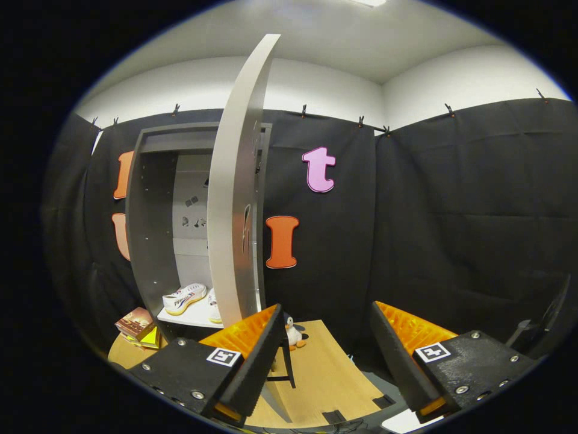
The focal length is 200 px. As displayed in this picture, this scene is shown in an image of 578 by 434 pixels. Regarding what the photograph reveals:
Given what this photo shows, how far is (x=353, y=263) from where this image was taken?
1.07m

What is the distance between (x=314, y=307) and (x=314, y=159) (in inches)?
37.55

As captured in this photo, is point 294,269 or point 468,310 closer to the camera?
point 468,310

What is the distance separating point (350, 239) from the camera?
1060mm

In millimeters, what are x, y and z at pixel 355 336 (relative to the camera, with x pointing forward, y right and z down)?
(1085, 421, 966)

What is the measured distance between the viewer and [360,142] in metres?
1.06

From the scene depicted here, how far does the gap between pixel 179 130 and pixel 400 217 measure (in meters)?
1.05

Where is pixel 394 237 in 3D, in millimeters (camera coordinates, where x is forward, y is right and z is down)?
(949, 565, 123)

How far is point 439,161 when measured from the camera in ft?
2.23

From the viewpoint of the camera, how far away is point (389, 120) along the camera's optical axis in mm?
1473

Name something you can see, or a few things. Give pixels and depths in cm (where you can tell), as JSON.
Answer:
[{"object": "wooden table", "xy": [328, 374]}, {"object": "shoes", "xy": [184, 298], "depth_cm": 52.7}, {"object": "small toy penguin", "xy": [294, 333], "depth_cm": 76.9}, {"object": "cabinet", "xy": [150, 229]}, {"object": "door", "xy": [234, 198]}]

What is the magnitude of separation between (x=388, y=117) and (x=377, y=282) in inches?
65.82

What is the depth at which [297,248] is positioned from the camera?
1.01 metres

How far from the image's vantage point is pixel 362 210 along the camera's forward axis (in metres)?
1.07

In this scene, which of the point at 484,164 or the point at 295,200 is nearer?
the point at 484,164

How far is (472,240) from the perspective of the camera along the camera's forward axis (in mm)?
514

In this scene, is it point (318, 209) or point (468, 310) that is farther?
point (318, 209)

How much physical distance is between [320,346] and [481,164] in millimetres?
1165
